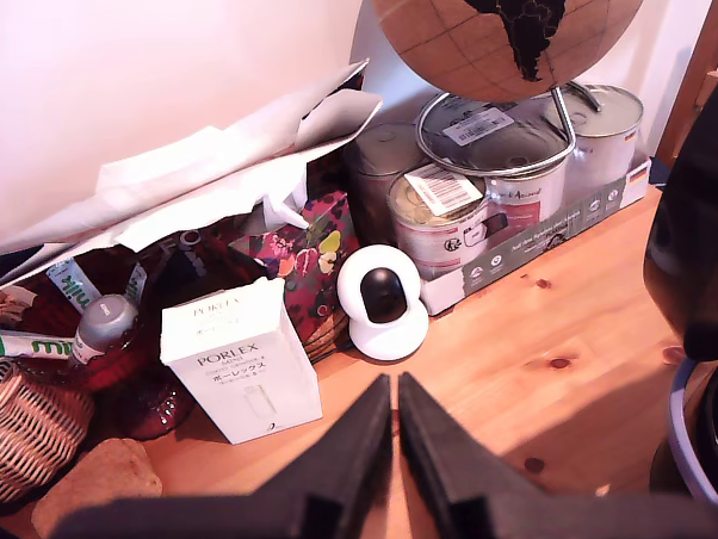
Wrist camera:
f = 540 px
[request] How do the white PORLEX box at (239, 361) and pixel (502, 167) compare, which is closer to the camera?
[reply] The white PORLEX box at (239, 361)
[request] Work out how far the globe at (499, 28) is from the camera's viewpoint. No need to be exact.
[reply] Approx. 41cm
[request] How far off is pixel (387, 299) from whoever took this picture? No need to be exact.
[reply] Approx. 50cm
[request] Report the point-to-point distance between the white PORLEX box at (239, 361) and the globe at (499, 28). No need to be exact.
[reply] Approx. 32cm
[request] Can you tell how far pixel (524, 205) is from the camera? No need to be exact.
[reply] Approx. 56cm
